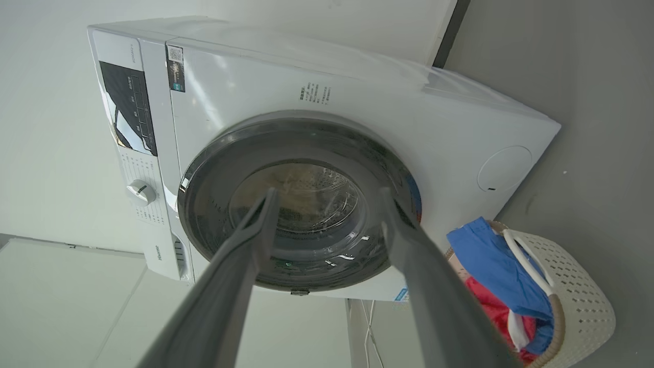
From where this photo was taken, how far away is the point at column 452, row 218?
Around 57.8 cm.
What's the distance from my viewpoint to the door located at column 209, row 220?
Around 51.6 cm.
How far is the point at column 56, row 266 from where the picture was taken?
Around 132.6 cm.
Of the point at column 313, row 187 and the point at column 293, row 148, which has the smaller depth?
The point at column 293, row 148.
How much distance separates the camera from the point at column 370, row 324?
Around 130.7 cm.
How far back from the lens is the point at column 88, row 176?
Around 118.0 cm.
Tell me the distance from the viewpoint to the point at column 446, row 141.
Around 46.5 cm.
